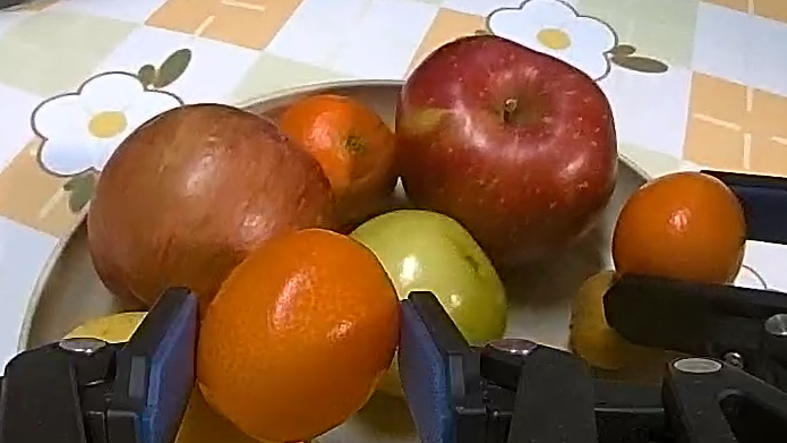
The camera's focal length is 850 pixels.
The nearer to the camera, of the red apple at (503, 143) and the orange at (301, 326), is the orange.
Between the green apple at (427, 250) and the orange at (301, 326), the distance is 2.8 in.
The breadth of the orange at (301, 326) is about 1.3 in.
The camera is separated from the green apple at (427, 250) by 7.9 in.
